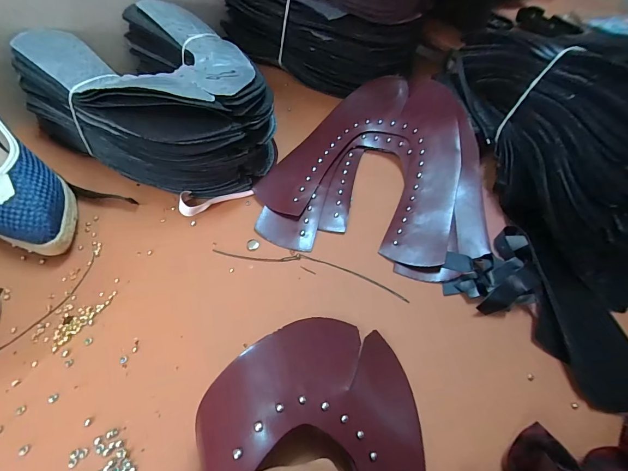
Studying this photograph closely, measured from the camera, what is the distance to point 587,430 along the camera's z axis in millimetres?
264

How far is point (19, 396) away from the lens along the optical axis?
0.256 metres

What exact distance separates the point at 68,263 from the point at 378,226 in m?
0.321

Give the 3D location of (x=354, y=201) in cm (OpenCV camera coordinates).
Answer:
(4.9, -4.1, 38.9)

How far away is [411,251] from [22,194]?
37.8cm

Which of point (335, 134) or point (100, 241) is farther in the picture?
point (335, 134)

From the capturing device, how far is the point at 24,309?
291 millimetres

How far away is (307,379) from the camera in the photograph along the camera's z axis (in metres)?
0.234

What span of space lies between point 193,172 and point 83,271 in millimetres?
143

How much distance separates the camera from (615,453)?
23.2 centimetres

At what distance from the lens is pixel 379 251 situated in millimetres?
353

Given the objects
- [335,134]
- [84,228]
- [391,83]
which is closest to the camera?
[84,228]

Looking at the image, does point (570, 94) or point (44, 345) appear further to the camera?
point (570, 94)

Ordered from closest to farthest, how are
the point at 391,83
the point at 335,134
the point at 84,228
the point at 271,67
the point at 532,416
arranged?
the point at 532,416
the point at 84,228
the point at 335,134
the point at 391,83
the point at 271,67

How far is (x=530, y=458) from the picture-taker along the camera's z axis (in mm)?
235

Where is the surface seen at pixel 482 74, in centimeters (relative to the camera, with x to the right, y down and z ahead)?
(24.5, -23.3, 47.1)

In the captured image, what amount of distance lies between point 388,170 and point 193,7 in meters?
0.387

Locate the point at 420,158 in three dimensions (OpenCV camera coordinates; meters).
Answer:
(0.134, -0.096, 0.408)

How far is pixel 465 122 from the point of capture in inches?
15.95

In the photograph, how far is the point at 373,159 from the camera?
43.1cm

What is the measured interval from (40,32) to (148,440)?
1.468 ft

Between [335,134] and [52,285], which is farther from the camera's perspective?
[335,134]

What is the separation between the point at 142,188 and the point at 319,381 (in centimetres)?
29.4
